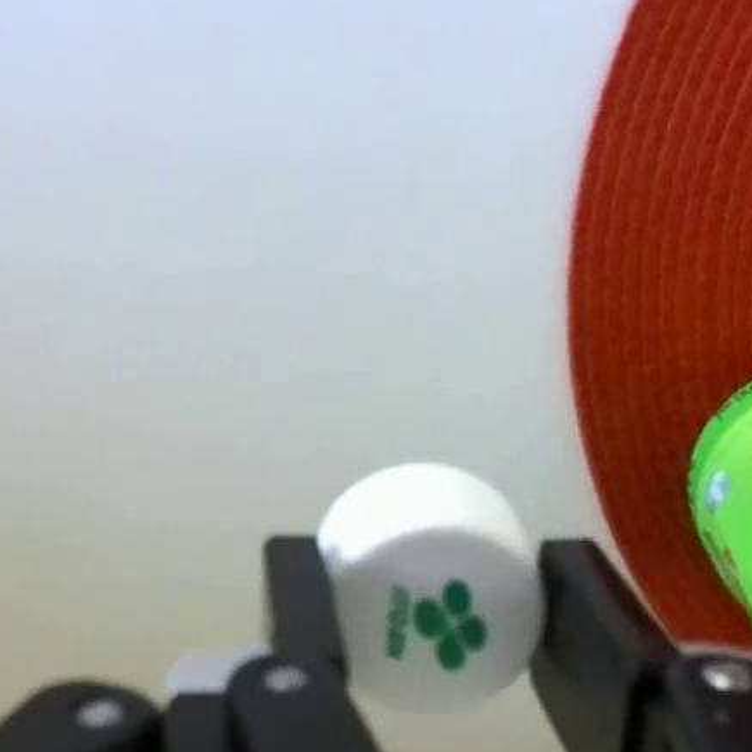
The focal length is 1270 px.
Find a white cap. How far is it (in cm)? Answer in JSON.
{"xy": [424, 541], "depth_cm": 15.7}
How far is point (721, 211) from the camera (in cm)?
32.6
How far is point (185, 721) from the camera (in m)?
0.128
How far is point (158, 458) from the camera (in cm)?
38.2
